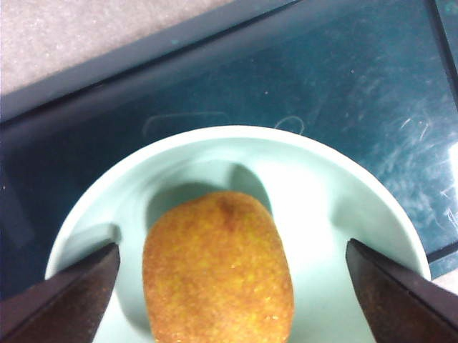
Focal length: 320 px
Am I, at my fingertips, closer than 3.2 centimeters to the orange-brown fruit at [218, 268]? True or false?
True.

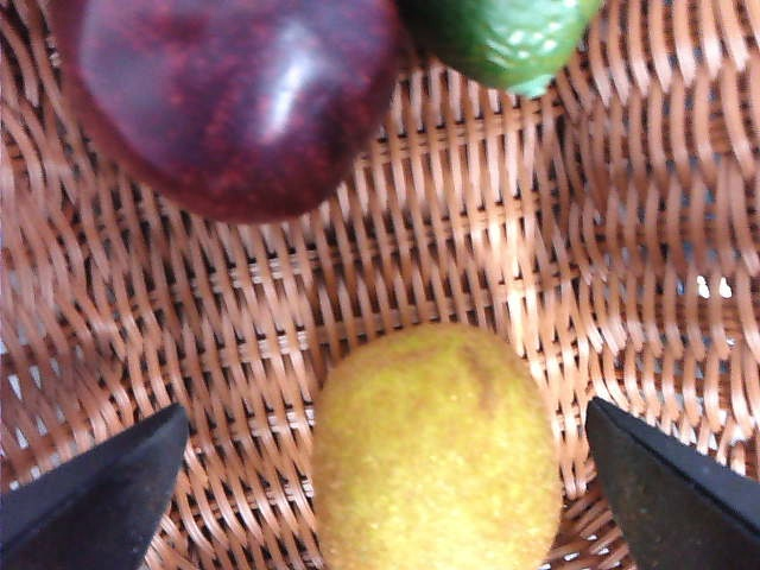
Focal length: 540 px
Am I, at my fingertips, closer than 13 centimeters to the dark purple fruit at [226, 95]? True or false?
True.

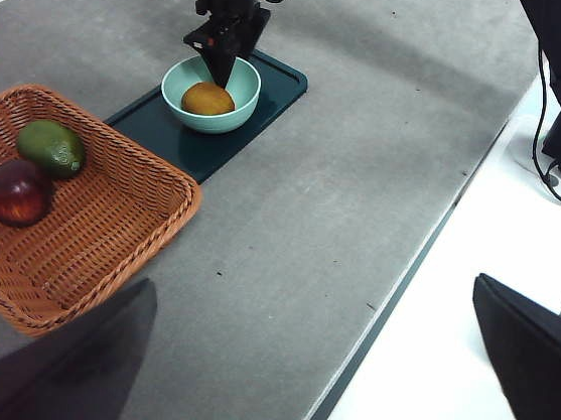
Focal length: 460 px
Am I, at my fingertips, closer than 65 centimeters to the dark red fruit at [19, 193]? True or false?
True.

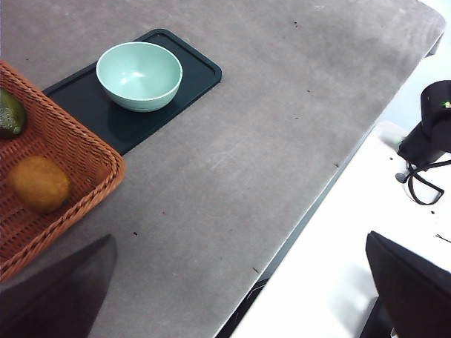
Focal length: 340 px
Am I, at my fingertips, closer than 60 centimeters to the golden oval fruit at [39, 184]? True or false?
True.

